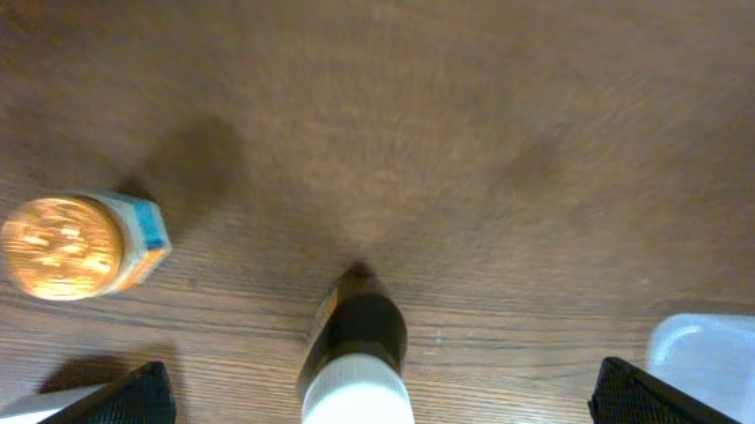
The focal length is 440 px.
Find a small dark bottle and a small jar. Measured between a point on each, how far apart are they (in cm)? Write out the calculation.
Small dark bottle: at (357, 412), depth ≈ 11.1 cm
Small jar: at (84, 242), depth ≈ 15.9 cm
Gap in the image plane ≈ 11.1 cm
Depth gap = 15.9 − 11.1 = 4.8 cm
Total distance = √(gap in the image plane² + depth gap²) = √(11.1² + 4.8²) = 12.1 cm
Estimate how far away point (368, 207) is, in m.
0.221
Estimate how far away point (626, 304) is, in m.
0.237
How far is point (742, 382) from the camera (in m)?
0.245
